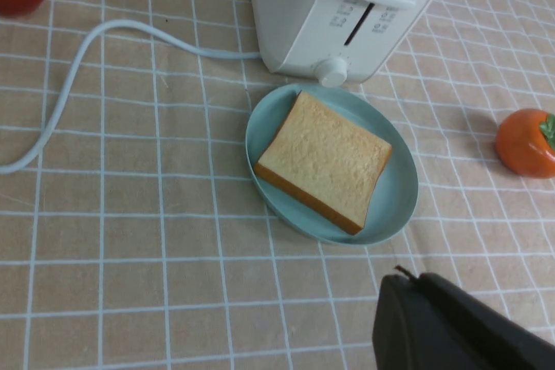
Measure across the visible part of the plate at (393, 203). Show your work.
Real size ≈ 17.8 cm
Opposite edges: (249, 119), (413, 212)
Size in the image = √((413 - 249)² + (212 - 119)²) = 189 px
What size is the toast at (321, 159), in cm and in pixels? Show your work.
Real size ≈ 10.3 cm
Opposite edges: (277, 131), (373, 191)
Size in the image = √((373 - 277)² + (191 - 131)²) = 113 px
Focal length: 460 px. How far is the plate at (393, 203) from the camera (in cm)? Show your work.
Depth = focal length · real size / size in the image = 460 · 17.8 / 189 = 43.3 cm
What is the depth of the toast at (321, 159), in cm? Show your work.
Depth = focal length · real size / size in the image = 460 · 10.3 / 113 = 41.9 cm
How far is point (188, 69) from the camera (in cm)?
47.0
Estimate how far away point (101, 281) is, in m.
0.349
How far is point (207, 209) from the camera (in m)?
0.405
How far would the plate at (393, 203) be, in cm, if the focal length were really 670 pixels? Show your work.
Depth = focal length · real size / size in the image = 670 · 17.8 / 189 = 63.1 cm
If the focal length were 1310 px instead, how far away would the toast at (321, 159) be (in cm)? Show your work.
Depth = focal length · real size / size in the image = 1310 · 10.3 / 113 = 119.4 cm
